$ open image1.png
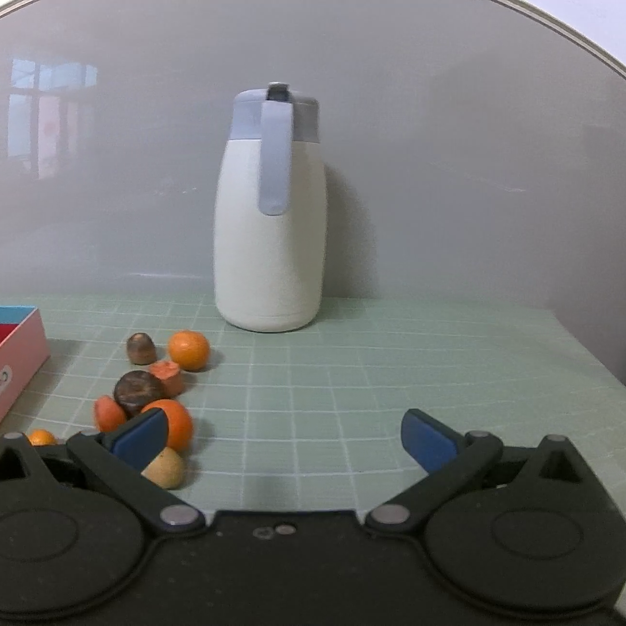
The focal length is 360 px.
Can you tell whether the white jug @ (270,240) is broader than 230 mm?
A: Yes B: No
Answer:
B
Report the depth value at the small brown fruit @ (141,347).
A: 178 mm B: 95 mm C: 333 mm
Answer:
C
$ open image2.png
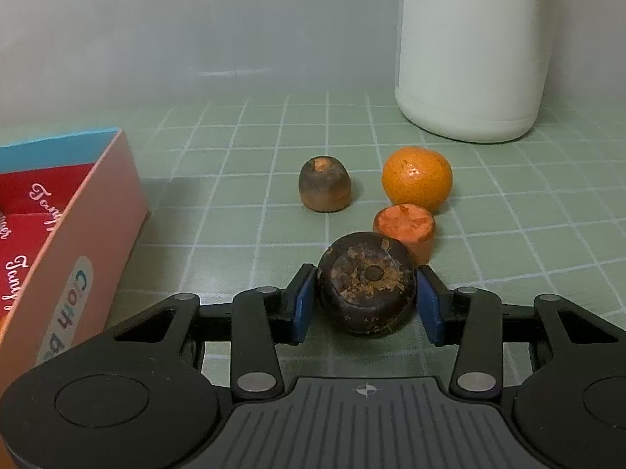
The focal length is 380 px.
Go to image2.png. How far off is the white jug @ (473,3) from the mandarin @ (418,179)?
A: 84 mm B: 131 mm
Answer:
B
